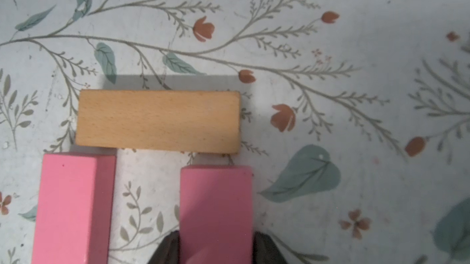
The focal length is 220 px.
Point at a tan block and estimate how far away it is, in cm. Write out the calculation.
Position in the image: (157, 120)
Opposite edges: (77, 119), (240, 123)
Size in the image = √((240 − 77)² + (123 − 119)²) = 163 px
True size ≈ 7.4 cm
Distance from the camera = focal length × true size / size in the image = 220 × 7.4 / 163 = 10.0 cm
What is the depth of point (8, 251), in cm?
12.0
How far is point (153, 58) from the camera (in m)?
0.115
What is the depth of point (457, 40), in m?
0.091
